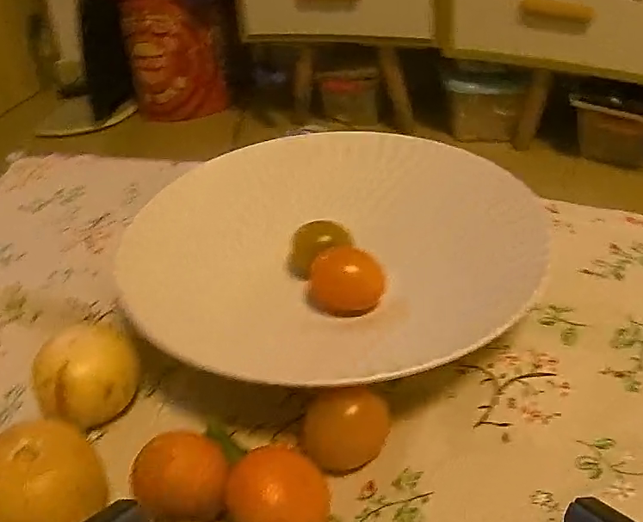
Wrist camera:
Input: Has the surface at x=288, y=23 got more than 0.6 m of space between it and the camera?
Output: Yep.
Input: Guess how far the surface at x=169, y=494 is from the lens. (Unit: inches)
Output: I'd say 8.3 in.
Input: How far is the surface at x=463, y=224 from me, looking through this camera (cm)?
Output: Somewhere near 33.3 cm.
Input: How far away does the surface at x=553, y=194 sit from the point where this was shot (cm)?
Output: I'd estimate 101.9 cm.
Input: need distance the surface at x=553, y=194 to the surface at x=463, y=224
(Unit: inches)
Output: ~29.8 in
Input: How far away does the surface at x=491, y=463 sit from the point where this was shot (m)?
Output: Maybe 0.229 m.
